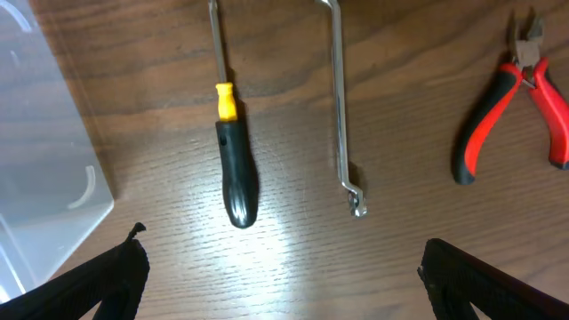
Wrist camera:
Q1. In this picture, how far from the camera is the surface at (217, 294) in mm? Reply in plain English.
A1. Close to 242 mm.

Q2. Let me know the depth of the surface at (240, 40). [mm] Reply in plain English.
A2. The depth is 179 mm.

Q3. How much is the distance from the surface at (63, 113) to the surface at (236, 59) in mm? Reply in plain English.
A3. roughly 123 mm

